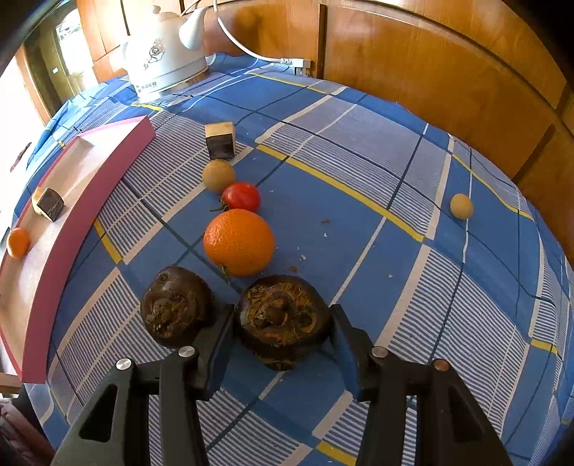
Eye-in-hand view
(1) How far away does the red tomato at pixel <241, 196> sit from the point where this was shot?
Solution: 13.9 centimetres.
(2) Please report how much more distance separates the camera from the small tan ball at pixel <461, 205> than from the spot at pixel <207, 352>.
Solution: 6.8 centimetres.
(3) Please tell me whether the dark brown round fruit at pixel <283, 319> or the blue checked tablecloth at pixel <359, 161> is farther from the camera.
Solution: The blue checked tablecloth.
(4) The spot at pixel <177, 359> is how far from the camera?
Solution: 6.9 centimetres.
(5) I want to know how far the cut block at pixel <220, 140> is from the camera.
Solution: 16.0 centimetres.
